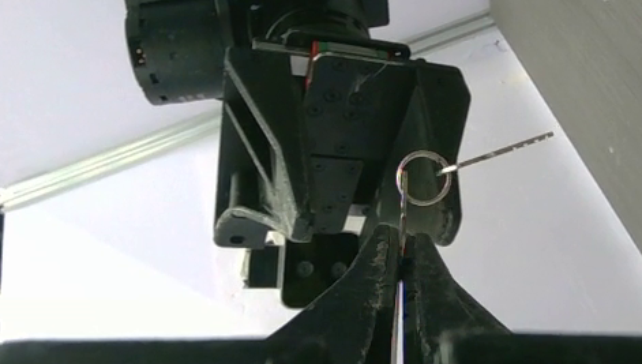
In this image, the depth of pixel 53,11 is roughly 34.3 in.
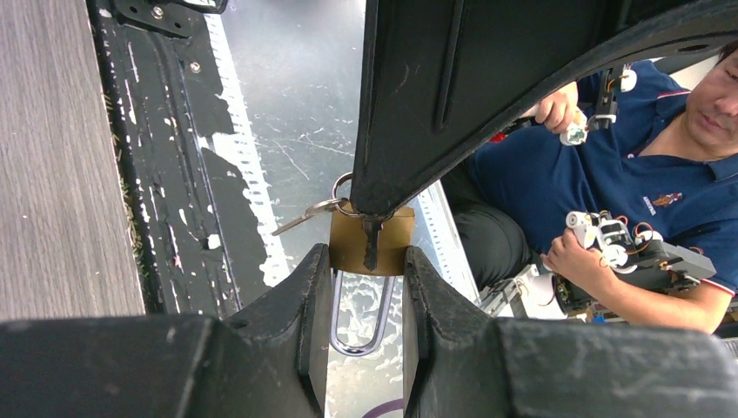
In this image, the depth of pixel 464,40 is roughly 3.9 in.
